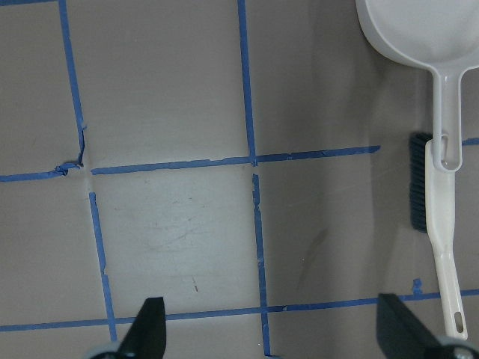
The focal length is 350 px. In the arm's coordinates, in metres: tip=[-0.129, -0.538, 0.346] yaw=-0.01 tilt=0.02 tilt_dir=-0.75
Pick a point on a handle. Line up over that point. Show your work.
Handle: pixel (446, 112)
Where the gripper would land: (247, 188)
Gap right in the picture: about 0.242 m
Gap up in the picture: about 0.101 m
Picture right, in the arm's axes = (cos(yaw), sin(yaw)) = (cos(-0.01), sin(-0.01)) = (1.000, -0.010)
Picture up, in the arm's axes = (-sin(yaw), cos(yaw)) = (0.010, 1.000)
Move = gap right * picture right + gap up * picture up = 0.242 * (1.000, -0.010) + 0.101 * (0.010, 1.000) = (0.243, 0.099) m
Goal = tip + move = (-0.129, -0.538) + (0.243, 0.099) = (0.114, -0.439) m
Length of the move = sqrt(0.243^2 + 0.099^2) = 0.262 m
Already lined up (within 0.02 m)? 0.262 >= 0.02, so no
